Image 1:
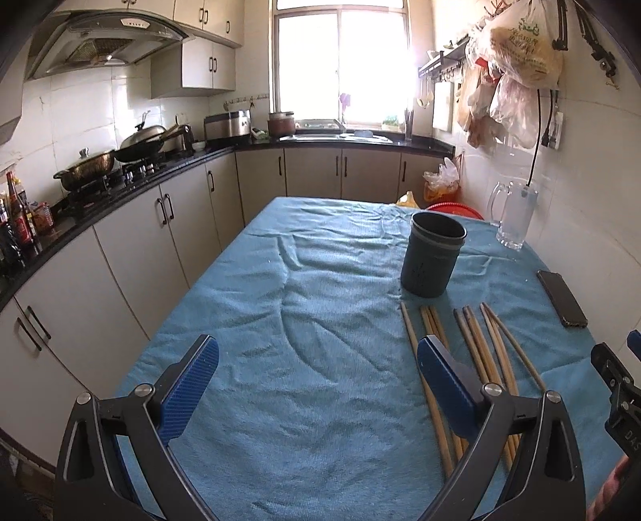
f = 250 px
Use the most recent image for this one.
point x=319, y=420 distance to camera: 0.194 metres
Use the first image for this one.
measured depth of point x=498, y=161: 0.755 metres
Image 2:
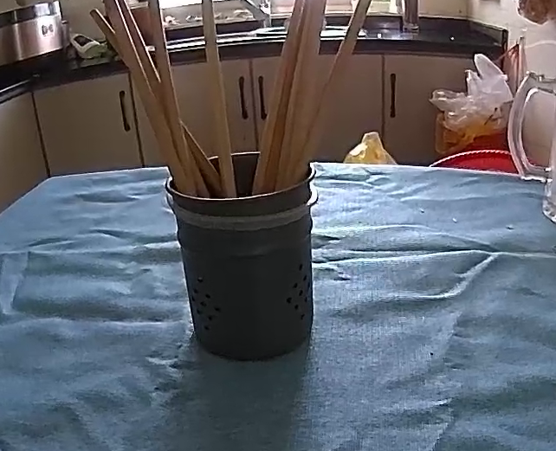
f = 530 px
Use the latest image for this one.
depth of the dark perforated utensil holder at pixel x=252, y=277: 0.279 metres
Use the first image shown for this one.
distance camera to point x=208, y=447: 0.159 metres
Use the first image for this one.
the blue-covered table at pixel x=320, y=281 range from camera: 0.365 metres
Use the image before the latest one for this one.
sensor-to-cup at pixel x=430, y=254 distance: 0.294 metres
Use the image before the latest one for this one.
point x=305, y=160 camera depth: 1.464 metres
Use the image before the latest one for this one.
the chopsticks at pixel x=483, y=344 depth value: 0.248 metres
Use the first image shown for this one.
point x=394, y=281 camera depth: 0.364 metres
